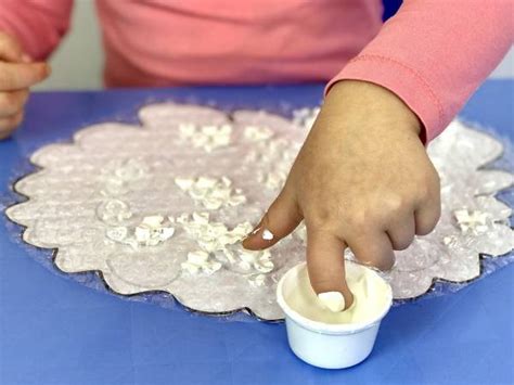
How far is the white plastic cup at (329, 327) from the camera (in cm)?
43.5
